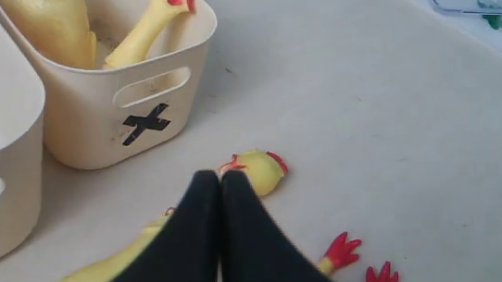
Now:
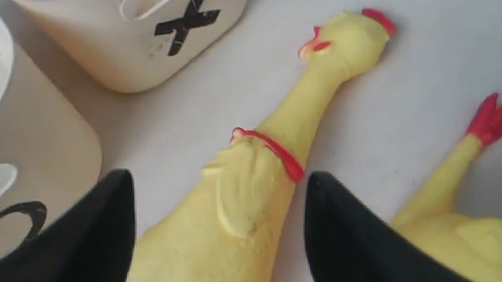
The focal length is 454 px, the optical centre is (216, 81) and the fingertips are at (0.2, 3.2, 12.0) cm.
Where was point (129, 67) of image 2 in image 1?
[91, 144]
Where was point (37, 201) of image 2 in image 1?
out of view
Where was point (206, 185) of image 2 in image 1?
[146, 237]
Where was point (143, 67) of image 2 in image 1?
[101, 147]
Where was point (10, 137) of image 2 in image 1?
[17, 159]
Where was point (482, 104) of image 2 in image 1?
[336, 237]
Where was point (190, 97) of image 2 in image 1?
[125, 184]
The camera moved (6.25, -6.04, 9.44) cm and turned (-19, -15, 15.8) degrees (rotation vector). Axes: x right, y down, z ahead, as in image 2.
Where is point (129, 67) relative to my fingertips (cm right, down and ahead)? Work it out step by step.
In image 1: (91, 144)
Lens distortion: small
With the camera's turn undone = (91, 144) rotated by (19, 15, -15.8) degrees = (213, 8)
Parallax in x = 213 - 129 = 84 px
Pixels from centre = 213 - 216 = -3 px
Depth = (focal length · move right - pixels from centre · move ahead) / parallax = (454 · 6.25 - (-3) · 9.44) / 84 = (2837.5 - (-28.32)) / 84 = 2865.82 / 84 = 34.1 cm
Right of the camera = (x - centre x) · depth / focal length = (129 - 216) · 34.1 / 454 = -6.5 cm
Down from the camera = (y - centre y) · depth / focal length = (67 - 81) · 34.1 / 454 = -1.1 cm
From the fingertips = (right, down, depth) - fingertips = (-6.5, -1.1, 34.1) - (0.2, 3.2, 12.0) = (-6.7, -4.3, 22.1) cm
Is that point where the fingertips would close? no
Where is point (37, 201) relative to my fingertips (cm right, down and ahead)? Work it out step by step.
In image 1: out of view, so can't triangulate
Depth ≈ 29.6 cm
Right of the camera ≈ -11.5 cm
Down from the camera ≈ 7.7 cm
From the fingertips = (right, down, depth) - fingertips = (-11.5, 7.7, 29.6) - (0.2, 3.2, 12.0) = (-11.7, 4.5, 17.6) cm
Is that point where the fingertips would close? no
